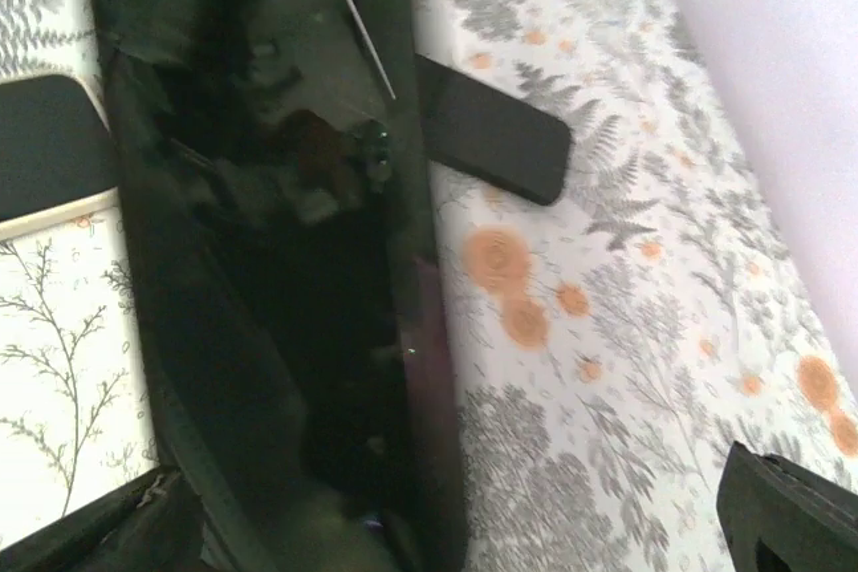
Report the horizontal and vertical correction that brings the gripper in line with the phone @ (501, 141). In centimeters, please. Move 1.7 centimeters right and 0.1 centimeters up to align with the phone @ (501, 141).
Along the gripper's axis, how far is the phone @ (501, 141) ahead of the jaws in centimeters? Something like 30.8 centimeters.
